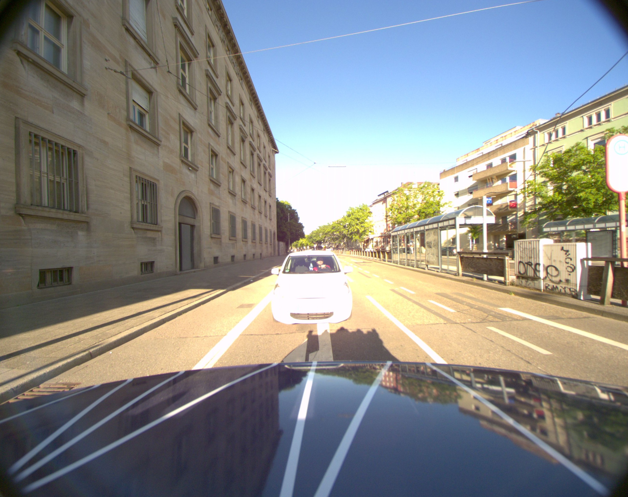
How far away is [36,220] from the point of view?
5.80m

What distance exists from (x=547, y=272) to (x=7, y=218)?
13699 millimetres

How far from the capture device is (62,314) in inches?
212

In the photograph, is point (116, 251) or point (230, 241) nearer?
point (116, 251)

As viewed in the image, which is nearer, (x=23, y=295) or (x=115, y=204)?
(x=23, y=295)

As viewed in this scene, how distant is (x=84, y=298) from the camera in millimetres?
6884

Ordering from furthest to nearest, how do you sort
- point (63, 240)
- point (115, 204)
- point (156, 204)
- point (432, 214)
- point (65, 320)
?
1. point (432, 214)
2. point (156, 204)
3. point (115, 204)
4. point (63, 240)
5. point (65, 320)

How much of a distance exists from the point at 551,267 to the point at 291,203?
5965 cm

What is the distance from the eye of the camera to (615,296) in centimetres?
459

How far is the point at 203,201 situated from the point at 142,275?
6600 mm

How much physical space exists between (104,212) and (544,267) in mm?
13872

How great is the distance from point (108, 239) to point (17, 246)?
2.43 meters

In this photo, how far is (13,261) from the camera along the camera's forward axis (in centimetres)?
542

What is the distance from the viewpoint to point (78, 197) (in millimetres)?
6931

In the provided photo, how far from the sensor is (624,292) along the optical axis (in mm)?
4465

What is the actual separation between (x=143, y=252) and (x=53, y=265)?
3296 millimetres

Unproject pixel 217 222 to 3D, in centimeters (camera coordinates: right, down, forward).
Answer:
(-733, -215, 1650)

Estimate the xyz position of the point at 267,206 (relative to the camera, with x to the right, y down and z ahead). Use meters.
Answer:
(-7.27, -6.78, 33.67)

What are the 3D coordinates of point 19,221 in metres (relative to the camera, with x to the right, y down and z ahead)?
(-7.40, -0.74, 5.53)

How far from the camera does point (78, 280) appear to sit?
6.89 meters

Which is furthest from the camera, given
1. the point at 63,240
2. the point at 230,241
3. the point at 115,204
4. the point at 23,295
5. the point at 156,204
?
the point at 230,241

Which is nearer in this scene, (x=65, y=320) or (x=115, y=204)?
(x=65, y=320)

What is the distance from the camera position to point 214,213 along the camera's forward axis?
53.3 ft
